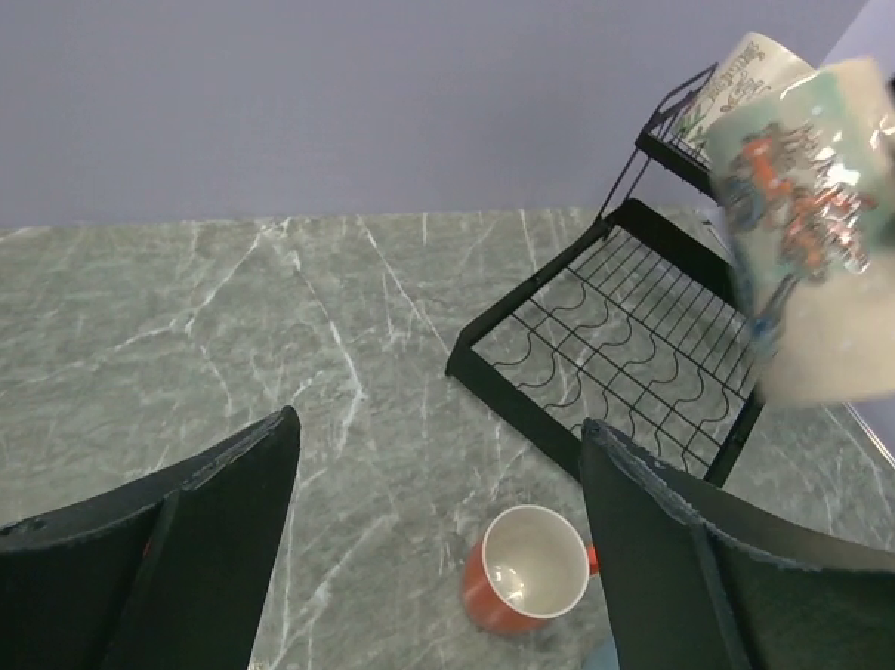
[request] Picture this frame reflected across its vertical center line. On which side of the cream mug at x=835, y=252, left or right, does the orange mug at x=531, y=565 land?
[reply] right
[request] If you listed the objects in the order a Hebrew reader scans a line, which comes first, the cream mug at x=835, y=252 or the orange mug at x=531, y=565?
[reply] the cream mug
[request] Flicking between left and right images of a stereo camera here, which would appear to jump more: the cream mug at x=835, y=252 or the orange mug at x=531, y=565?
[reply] the cream mug
